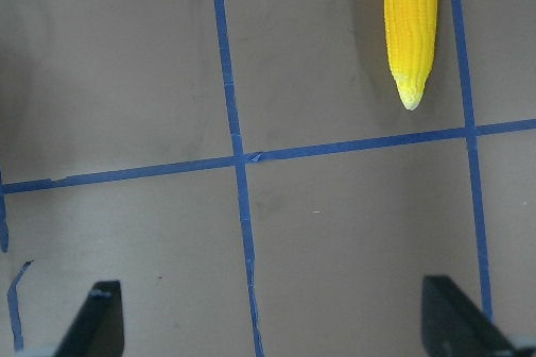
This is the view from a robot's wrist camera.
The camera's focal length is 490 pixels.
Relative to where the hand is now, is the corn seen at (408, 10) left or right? right
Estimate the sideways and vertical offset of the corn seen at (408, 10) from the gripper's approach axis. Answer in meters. 0.146 m right, then 0.120 m up
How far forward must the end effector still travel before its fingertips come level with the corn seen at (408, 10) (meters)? 0.306 m
